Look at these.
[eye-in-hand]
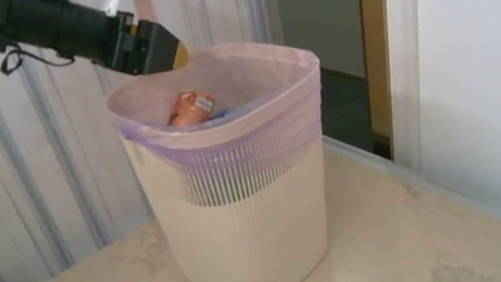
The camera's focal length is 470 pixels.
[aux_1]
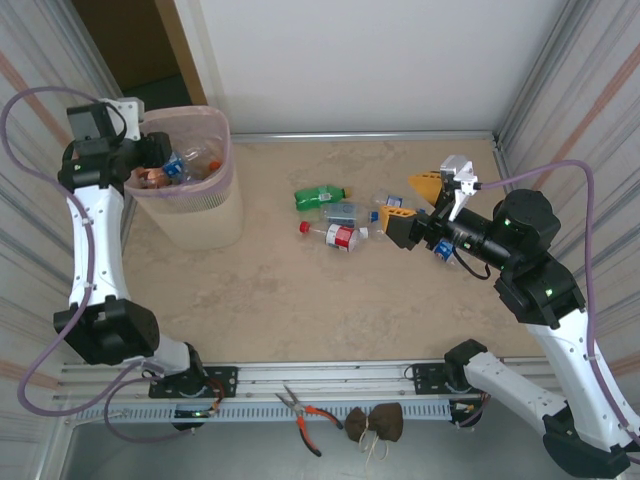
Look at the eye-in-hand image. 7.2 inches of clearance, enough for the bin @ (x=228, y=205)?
No
